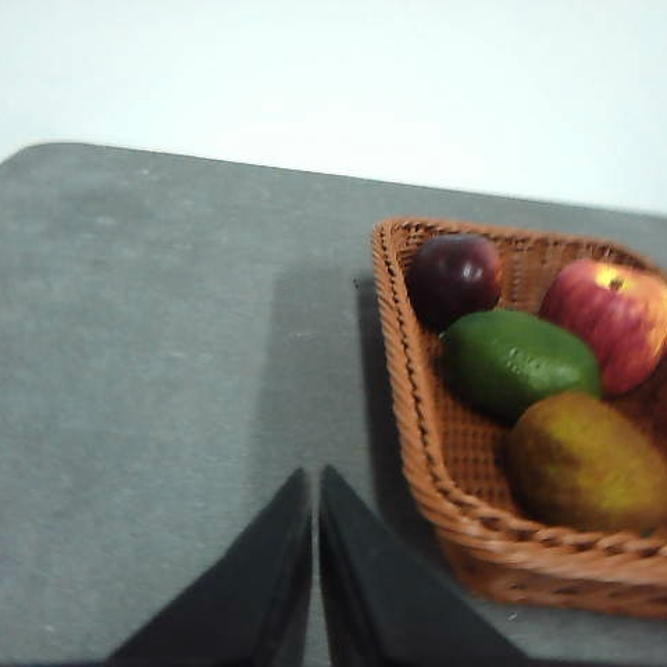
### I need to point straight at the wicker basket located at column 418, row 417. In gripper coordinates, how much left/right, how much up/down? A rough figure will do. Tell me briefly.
It's 0.04 m to the right and 0.05 m down.

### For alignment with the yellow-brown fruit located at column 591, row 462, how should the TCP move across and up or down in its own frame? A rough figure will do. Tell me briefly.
It's 0.11 m to the right and 0.07 m down.

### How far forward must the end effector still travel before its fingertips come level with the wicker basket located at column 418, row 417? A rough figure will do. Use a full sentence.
The axial distance from the jaws to the wicker basket located at column 418, row 417 is 0.12 m.

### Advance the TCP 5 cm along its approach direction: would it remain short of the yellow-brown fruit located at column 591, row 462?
yes

